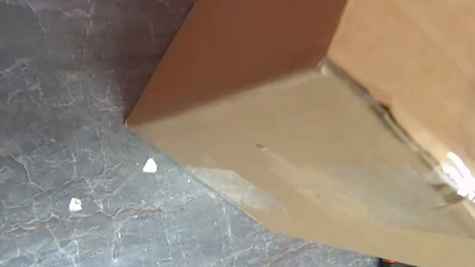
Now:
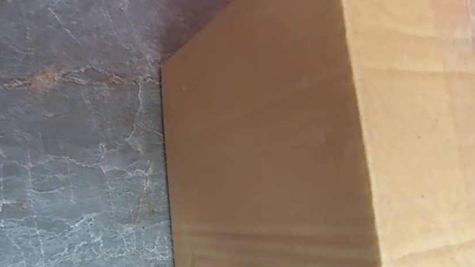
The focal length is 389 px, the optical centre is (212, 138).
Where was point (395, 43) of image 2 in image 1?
out of view
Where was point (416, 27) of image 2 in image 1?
out of view
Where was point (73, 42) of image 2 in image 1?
out of view
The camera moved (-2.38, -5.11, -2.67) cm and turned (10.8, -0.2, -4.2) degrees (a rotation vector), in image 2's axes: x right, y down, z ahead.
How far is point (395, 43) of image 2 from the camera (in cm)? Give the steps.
Same point in image 1: out of view, so can't triangulate
Depth ≈ 14.1 cm
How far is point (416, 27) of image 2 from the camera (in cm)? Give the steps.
Same point in image 1: out of view, so can't triangulate
Depth ≈ 14.7 cm
